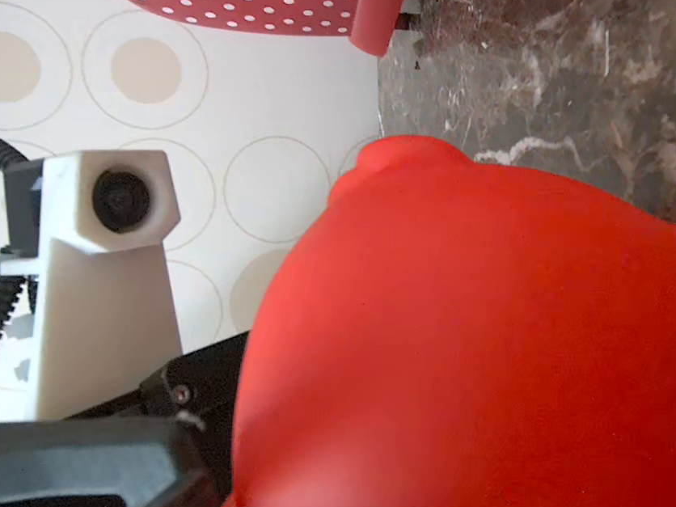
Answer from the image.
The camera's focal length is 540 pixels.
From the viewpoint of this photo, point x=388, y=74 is 45.7 centimeters away.
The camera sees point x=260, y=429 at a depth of 10.0 centimeters.
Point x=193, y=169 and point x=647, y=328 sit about 55.1 centimeters from each other.
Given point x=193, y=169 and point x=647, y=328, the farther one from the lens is point x=193, y=169.
